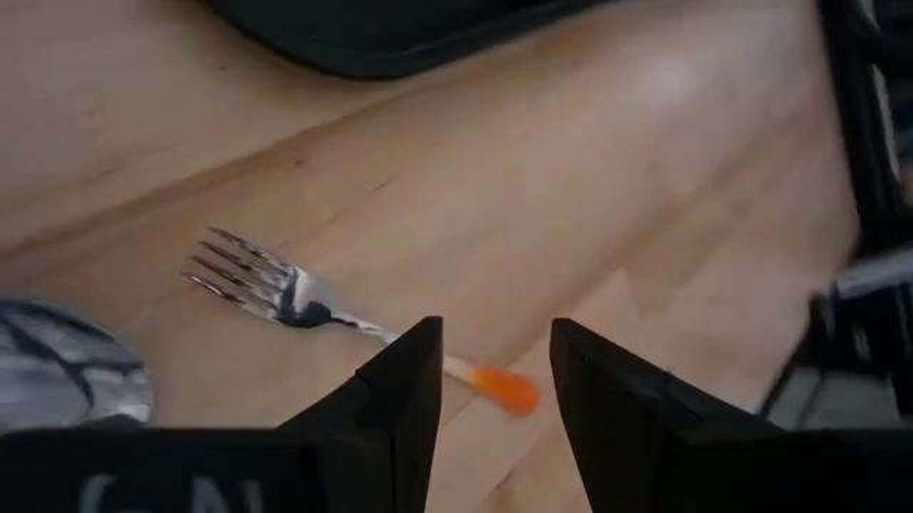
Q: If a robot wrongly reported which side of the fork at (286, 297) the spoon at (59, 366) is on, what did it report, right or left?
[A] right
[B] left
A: A
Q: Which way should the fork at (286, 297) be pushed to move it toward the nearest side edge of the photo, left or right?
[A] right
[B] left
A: B
